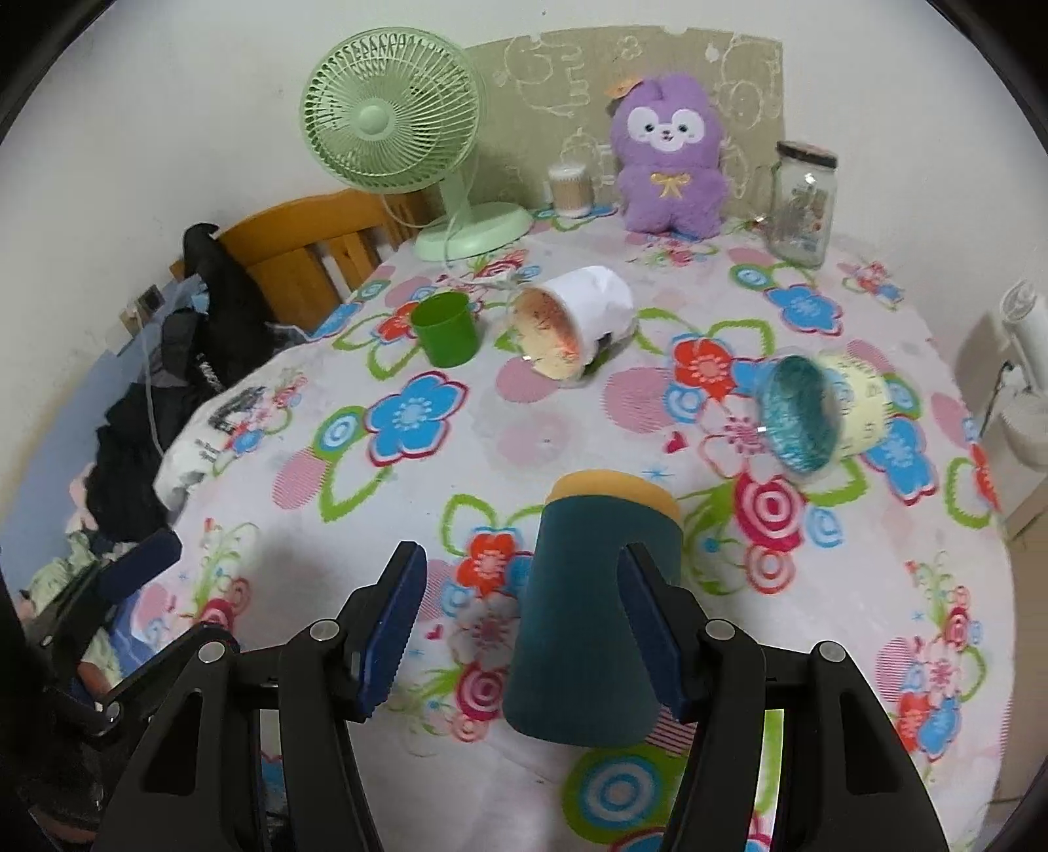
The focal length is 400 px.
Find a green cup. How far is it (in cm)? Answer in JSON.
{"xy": [431, 318], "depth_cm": 33.1}
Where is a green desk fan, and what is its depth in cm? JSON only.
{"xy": [401, 125], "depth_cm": 30.3}
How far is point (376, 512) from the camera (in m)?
0.25
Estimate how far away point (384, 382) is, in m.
0.34
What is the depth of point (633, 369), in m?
0.29
